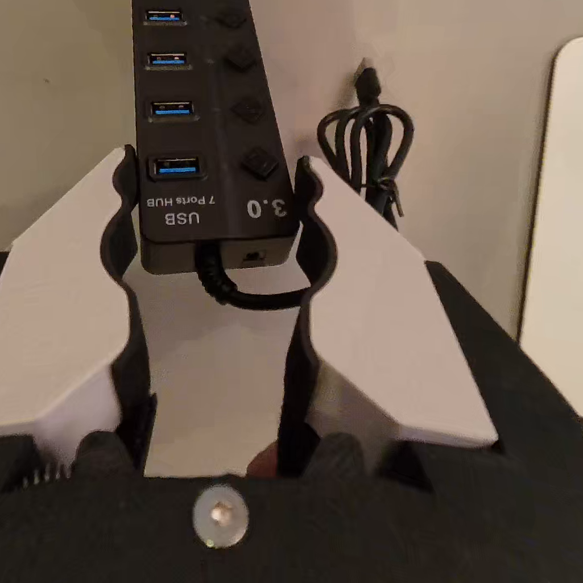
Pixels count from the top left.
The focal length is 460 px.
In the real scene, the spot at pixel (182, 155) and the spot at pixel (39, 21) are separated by 15.3 centimetres, point to point.
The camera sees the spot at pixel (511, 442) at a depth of 7.2 centimetres.
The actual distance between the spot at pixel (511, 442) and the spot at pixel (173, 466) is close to 18.5 centimetres.
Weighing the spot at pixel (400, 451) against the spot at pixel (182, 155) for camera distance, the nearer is the spot at pixel (400, 451).
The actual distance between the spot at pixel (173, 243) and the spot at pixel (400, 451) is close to 7.5 centimetres.
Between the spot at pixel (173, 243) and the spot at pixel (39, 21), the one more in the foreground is the spot at pixel (173, 243).
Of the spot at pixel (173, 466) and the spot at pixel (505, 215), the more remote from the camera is the spot at pixel (505, 215).
